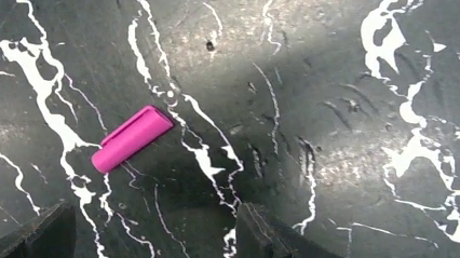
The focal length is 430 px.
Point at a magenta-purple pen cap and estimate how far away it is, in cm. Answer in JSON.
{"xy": [132, 138], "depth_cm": 19.6}
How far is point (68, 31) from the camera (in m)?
0.199
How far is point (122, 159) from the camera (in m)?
0.201
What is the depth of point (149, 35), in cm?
19.2
